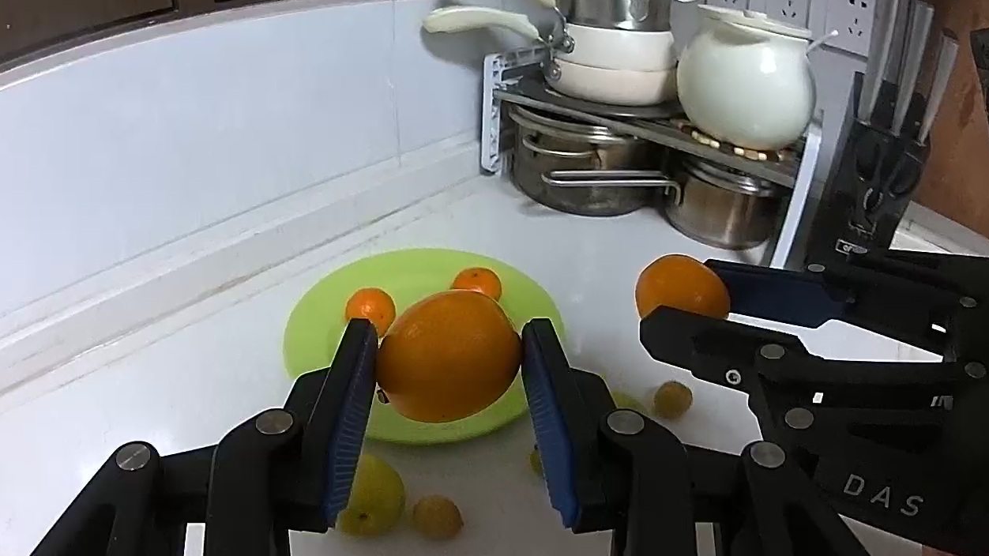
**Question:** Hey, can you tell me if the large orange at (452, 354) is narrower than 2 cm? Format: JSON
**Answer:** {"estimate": false}

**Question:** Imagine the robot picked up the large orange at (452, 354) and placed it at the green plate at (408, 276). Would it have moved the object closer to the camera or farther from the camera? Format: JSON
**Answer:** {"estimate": "farther"}

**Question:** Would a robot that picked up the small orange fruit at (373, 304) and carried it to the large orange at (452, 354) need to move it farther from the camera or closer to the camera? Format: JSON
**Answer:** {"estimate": "closer"}

